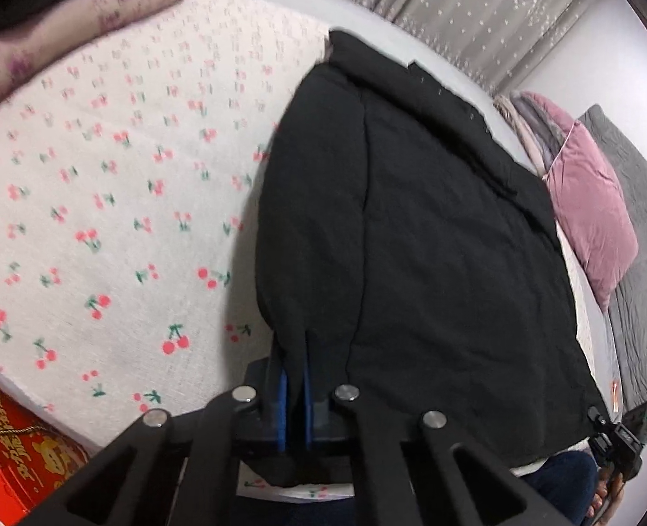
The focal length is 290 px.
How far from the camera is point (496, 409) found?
0.184m

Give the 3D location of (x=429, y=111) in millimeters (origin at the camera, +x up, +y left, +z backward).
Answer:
(197, -142, -319)

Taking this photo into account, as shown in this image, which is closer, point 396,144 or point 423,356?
point 423,356

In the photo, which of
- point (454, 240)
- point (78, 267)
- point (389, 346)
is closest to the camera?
point (78, 267)

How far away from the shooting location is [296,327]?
11.3 centimetres

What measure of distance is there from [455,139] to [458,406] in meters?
0.323

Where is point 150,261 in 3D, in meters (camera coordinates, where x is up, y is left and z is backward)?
(0.001, 0.092, -0.134)

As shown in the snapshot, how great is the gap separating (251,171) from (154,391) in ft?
0.509

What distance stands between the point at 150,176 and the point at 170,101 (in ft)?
0.288

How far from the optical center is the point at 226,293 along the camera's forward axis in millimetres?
148

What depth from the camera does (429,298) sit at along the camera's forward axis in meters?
0.196

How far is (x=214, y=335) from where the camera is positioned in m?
0.136

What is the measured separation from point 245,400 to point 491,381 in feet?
0.694

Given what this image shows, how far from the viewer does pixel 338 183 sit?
0.647 ft

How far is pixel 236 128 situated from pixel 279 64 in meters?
0.157

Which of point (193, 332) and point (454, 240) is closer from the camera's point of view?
point (193, 332)

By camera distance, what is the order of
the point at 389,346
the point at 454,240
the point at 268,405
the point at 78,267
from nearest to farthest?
the point at 268,405, the point at 78,267, the point at 389,346, the point at 454,240

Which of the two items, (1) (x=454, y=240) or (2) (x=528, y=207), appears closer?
(1) (x=454, y=240)

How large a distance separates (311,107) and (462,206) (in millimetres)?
183

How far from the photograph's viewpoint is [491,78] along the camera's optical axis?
70.72 inches

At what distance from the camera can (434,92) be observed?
1.138 feet

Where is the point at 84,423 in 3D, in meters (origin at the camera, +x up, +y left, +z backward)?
(-0.076, 0.110, -0.082)

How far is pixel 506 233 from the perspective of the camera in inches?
11.95
